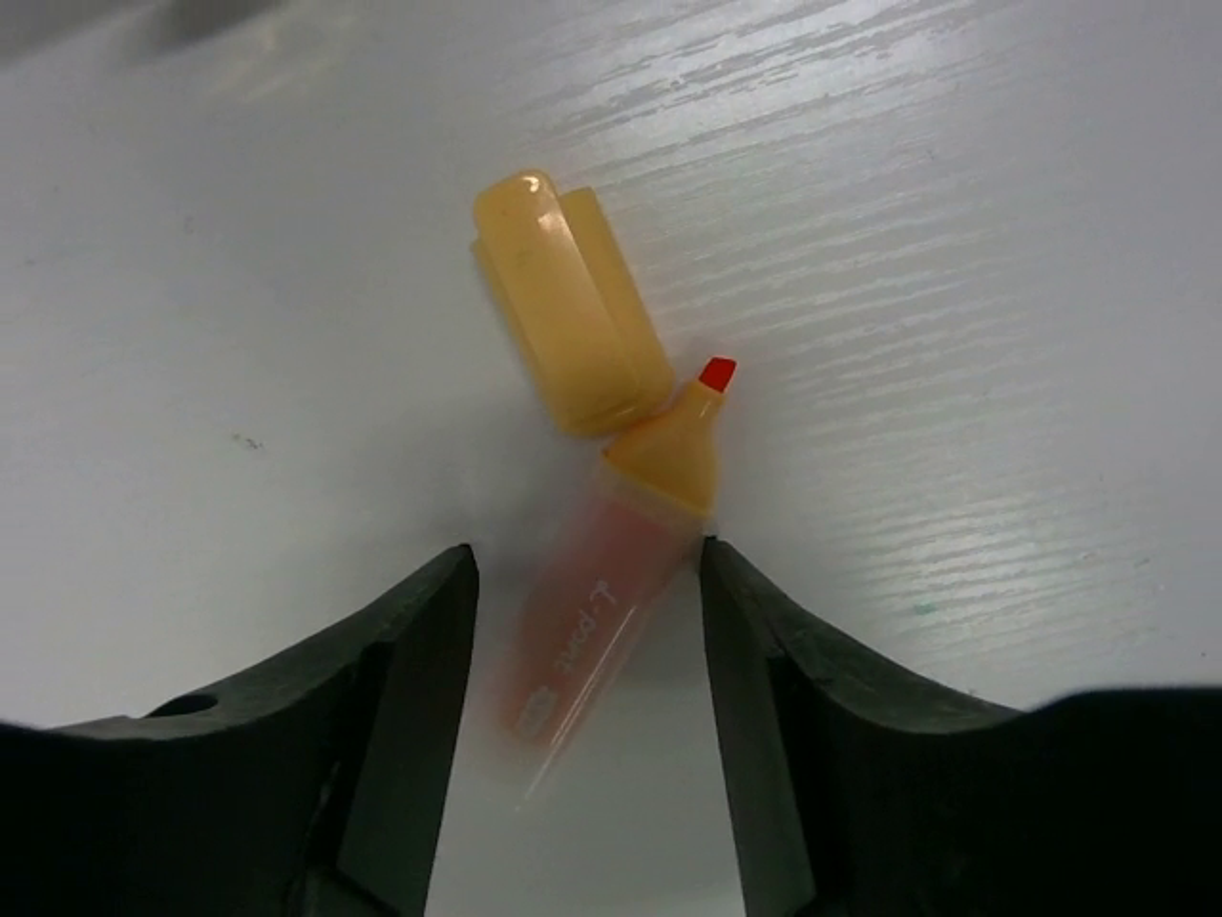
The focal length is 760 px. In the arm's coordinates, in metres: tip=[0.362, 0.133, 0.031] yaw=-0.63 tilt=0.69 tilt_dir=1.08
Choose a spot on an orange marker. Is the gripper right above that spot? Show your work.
Orange marker: pixel (638, 530)
Spot straight below the gripper: (588, 561)
Error right in the image ≈ 0.010 m
Error up in the image ≈ 0.008 m
Image right, in the arm's axes = (cos(yaw), sin(yaw)) = (cos(-0.63), sin(-0.63)) = (0.808, -0.589)
Image up, in the arm's axes = (-sin(yaw), cos(yaw)) = (0.589, 0.808)
Move = error right * image right + error up * image up = 0.010 * (0.808, -0.589) + 0.008 * (0.589, 0.808) = (0.013, 0.001) m
Target = tip + move = (0.362, 0.133) + (0.013, 0.001) = (0.375, 0.134) m
Length of the move = sqrt(0.013^2 + 0.001^2) = 0.013 m
Lined up (within 0.02 m)? 0.013 < 0.02, so yes
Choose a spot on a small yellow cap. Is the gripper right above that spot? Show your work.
Small yellow cap: pixel (545, 249)
Spot straight below the gripper: (588, 561)
Error right in the image ≈ -0.004 m
Error up in the image ≈ 0.059 m
Image right, in the arm's axes = (cos(yaw), sin(yaw)) = (cos(-0.63), sin(-0.63)) = (0.808, -0.589)
Image up, in the arm's axes = (-sin(yaw), cos(yaw)) = (0.589, 0.808)
Move = error right * image right + error up * image up = -0.004 * (0.808, -0.589) + 0.059 * (0.589, 0.808) = (0.032, 0.050) m
Target = tip + move = (0.362, 0.133) + (0.032, 0.050) = (0.394, 0.183) m
Length of the move = sqrt(0.032^2 + 0.050^2) = 0.059 m
Lined up (within 0.02 m)? 0.059 >= 0.02, so no
